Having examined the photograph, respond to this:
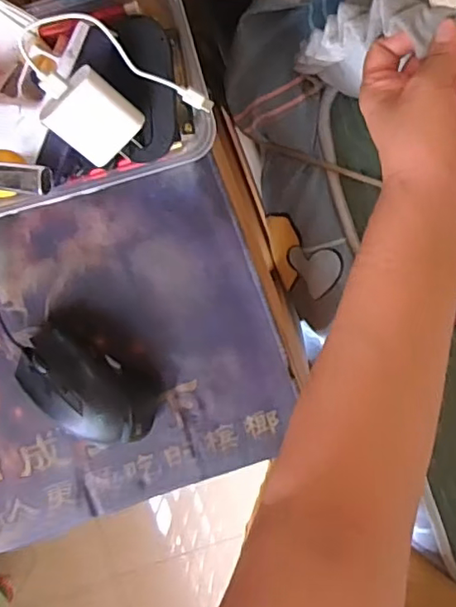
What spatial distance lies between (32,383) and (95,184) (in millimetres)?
165

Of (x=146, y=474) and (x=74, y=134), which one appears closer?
(x=74, y=134)

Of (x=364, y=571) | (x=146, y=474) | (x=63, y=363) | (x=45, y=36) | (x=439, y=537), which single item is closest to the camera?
(x=364, y=571)

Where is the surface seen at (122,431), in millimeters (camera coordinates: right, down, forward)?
(-81, 96, 471)

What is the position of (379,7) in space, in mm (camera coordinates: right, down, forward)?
(100, -197, 346)

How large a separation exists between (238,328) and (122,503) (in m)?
0.181

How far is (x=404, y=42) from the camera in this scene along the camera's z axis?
1.164 feet

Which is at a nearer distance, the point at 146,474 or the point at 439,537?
the point at 146,474

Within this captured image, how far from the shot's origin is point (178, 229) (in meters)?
0.467

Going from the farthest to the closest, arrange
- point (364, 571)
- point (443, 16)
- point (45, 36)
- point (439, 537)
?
point (439, 537)
point (45, 36)
point (443, 16)
point (364, 571)

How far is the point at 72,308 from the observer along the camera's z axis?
486mm

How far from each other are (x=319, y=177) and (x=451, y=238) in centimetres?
30.5

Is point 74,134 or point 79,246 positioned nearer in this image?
point 74,134

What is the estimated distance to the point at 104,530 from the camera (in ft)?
4.554

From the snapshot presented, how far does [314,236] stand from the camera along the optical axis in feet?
2.066

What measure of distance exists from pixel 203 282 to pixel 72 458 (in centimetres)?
18.4

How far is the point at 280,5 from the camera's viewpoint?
0.555 m

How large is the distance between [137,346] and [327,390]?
209mm

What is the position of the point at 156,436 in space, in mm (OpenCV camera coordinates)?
(-58, 107, 503)

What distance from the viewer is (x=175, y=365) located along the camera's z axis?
0.491m

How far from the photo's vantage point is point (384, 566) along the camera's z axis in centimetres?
31.3

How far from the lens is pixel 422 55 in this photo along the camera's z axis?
0.345 m

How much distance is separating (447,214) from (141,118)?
0.702 feet
